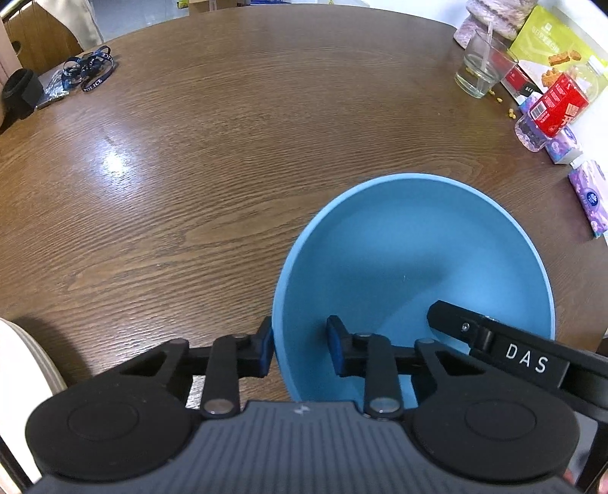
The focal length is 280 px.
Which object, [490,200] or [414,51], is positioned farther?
[414,51]

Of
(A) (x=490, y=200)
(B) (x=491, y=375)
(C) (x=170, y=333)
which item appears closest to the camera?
(B) (x=491, y=375)

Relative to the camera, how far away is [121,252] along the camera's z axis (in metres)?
0.21

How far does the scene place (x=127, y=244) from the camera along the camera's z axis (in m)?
0.21

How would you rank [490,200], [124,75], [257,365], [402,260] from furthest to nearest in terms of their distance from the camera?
[124,75] → [402,260] → [490,200] → [257,365]

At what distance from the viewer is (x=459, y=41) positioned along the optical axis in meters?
0.45

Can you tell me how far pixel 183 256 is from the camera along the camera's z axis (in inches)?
8.63

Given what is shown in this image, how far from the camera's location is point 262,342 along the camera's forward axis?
0.10 meters

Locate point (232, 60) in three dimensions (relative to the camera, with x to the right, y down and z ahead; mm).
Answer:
(-96, -259, 309)

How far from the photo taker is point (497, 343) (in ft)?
0.36

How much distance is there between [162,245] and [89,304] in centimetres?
8.9

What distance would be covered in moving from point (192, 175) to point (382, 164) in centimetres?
19.0

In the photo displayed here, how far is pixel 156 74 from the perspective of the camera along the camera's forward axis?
286 mm

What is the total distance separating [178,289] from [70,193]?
172mm

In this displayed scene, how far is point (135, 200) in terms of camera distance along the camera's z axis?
228mm

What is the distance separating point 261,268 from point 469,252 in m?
0.15

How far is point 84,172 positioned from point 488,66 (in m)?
0.58

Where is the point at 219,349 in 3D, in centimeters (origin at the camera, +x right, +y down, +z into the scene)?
(-2.8, 3.2, 8.9)

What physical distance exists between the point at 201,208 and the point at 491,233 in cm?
22.3

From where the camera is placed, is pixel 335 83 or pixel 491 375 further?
pixel 335 83

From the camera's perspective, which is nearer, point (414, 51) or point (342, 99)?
point (342, 99)

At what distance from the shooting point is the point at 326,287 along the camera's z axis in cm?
15.9

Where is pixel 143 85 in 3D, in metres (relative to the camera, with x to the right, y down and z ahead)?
(-0.207, -0.217, 0.277)
